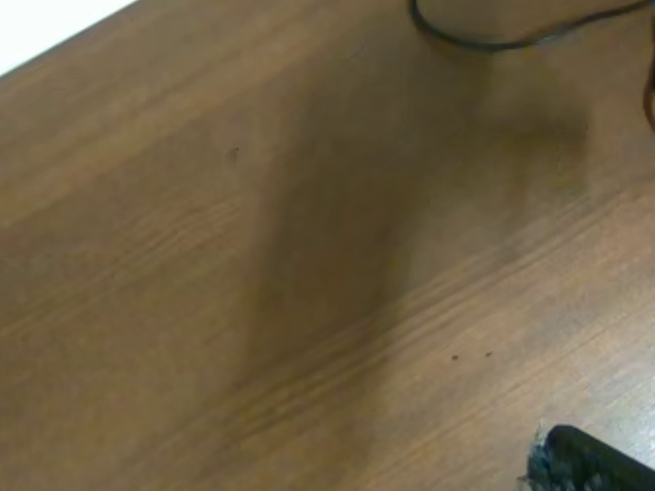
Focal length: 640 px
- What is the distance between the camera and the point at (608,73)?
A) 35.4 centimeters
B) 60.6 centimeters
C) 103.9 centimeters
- B
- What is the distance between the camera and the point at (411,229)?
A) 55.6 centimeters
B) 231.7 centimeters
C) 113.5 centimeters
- A
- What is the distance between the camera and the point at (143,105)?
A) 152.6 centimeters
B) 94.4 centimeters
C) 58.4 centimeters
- C
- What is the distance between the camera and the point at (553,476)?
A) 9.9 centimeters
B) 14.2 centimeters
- A
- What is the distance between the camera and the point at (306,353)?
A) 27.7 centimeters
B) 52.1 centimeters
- B
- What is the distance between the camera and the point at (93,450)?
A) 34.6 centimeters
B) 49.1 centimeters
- B
